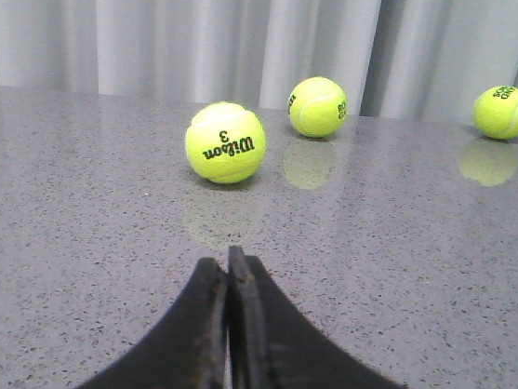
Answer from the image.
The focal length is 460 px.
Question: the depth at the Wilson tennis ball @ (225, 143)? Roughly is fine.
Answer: 35 cm.

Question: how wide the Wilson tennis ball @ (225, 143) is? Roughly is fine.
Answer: 6 cm.

